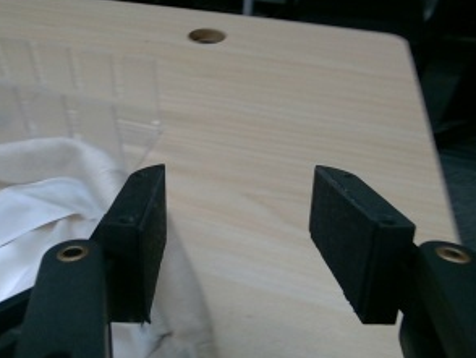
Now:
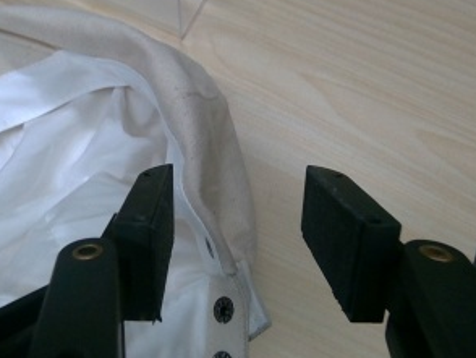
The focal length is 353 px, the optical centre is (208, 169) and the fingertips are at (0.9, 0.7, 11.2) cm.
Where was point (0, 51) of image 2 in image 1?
out of view
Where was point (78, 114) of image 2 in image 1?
[16, 246]
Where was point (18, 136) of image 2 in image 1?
out of view
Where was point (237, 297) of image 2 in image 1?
out of view
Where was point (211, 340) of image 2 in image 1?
out of view
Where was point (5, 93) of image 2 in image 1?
out of view
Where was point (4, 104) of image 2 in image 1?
out of view
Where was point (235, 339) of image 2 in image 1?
out of view
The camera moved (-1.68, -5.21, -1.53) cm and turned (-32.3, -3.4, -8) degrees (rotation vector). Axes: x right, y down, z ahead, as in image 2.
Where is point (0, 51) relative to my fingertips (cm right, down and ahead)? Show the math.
Same point in image 1: out of view, so can't triangulate
Depth by eye ~ 21.2 cm
Right of the camera ~ -12.6 cm
Down from the camera ~ -7.2 cm
From the fingertips = (right, down, depth) - fingertips = (-12.6, -7.2, 21.2) - (0.9, 0.7, 11.2) = (-13.5, -7.9, 10.0) cm
Would closing now pinch that exact spot? no
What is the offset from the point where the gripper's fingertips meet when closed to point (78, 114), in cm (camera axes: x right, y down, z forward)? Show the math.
Same point in image 1: (16, 246)
Lens distortion: small
Corrected for the turn = (16, 246) rotated by (32.3, 3.4, 8) degrees = (37, 14)
Shift in y = 14 - 114 = -100 px
Pixels from centre = 14 - 169 = -155 px
Depth = (focal length * move down - pixels from centre * move ahead) / shift = (353 * (-5.21) - (-155) * (-1.53)) / (-100) = (-1839.13 - 237.15) / (-100) = -2076.28 / (-100) = 20.8 cm
Right of the camera = (x - centre x) * depth / focal length = (78 - 208) * 20.8 / 353 = -7.7 cm
Down from the camera = (y - centre y) * depth / focal length = (114 - 169) * 20.8 / 353 = -3.2 cm
From the fingertips = (right, down, depth) - fingertips = (-7.7, -3.2, 20.8) - (0.9, 0.7, 11.2) = (-8.6, -3.9, 9.6) cm
Would closing now pinch that exact spot? no
